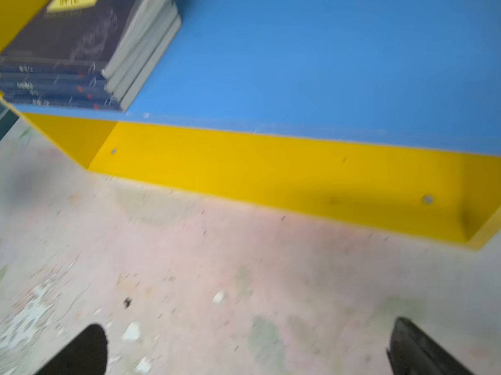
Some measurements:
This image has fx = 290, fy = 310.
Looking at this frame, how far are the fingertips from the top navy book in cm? 31.9 cm
